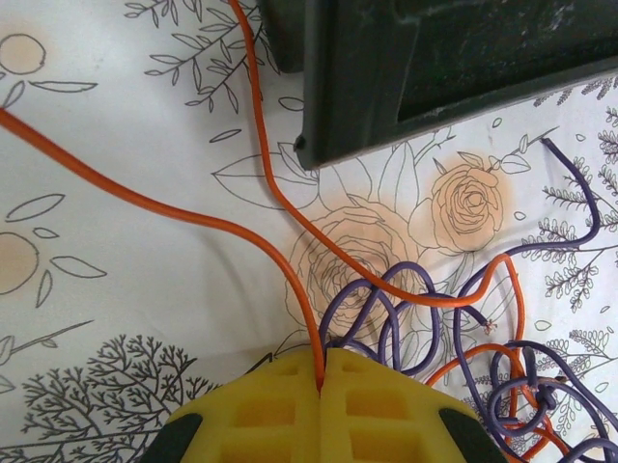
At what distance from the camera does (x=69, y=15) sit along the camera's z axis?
0.078 metres

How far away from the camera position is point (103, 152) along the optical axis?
80 mm

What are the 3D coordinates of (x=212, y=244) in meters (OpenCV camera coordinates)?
(-0.023, 0.003, 0.088)

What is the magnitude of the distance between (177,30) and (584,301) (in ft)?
0.487

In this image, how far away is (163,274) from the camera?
0.277ft

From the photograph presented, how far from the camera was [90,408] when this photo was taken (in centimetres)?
8.0

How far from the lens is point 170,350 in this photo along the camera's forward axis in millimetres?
85

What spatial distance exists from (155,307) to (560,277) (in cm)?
12.4

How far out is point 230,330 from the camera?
89 millimetres

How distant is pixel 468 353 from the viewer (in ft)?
0.365

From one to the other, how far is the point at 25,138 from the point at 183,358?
0.057 m

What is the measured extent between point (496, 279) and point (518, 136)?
0.149 feet

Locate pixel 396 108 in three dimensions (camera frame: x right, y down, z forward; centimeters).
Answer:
(1.4, -2.1, 6.4)

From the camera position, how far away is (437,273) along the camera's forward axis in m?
0.108

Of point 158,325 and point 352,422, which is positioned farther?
point 158,325

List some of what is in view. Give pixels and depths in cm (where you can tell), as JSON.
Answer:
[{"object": "black tray", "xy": [356, 78], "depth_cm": 5.6}, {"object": "orange cable", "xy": [309, 313]}]

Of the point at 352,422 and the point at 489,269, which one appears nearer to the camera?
the point at 352,422
